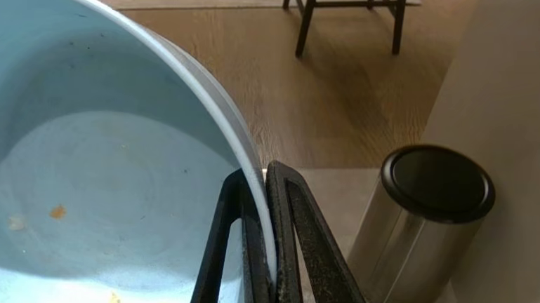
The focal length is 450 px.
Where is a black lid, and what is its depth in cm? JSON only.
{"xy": [435, 182], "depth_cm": 84.9}
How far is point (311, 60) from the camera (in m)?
1.75
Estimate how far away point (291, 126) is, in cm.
147.0
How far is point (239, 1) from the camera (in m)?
2.12
